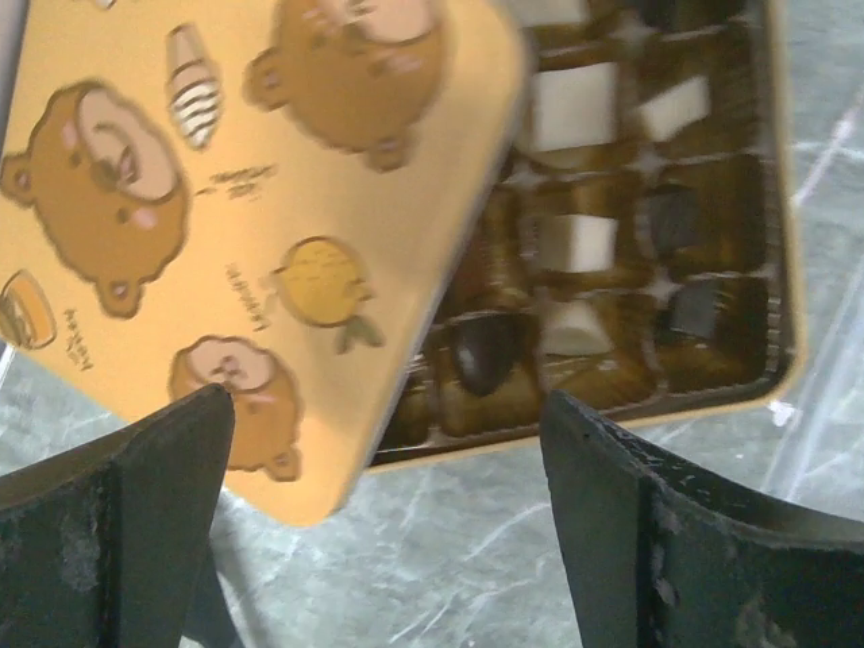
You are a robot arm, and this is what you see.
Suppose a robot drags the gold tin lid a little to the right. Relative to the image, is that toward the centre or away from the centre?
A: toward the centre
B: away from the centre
A: toward the centre
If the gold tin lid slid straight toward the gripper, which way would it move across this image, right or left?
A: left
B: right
B: right
